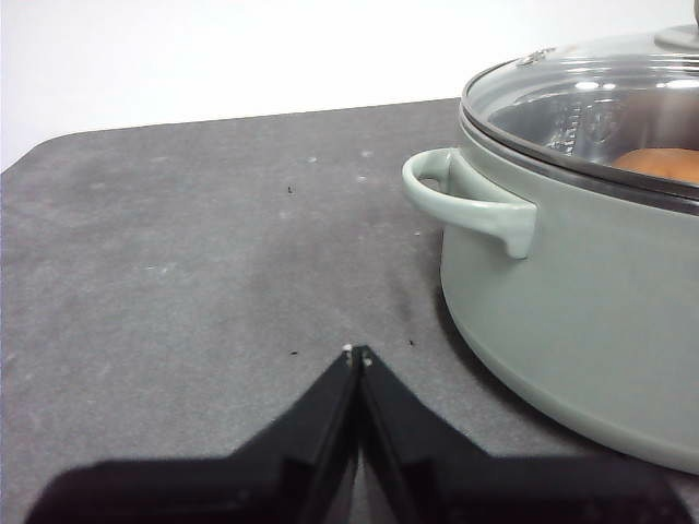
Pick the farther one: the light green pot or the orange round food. That's the orange round food.
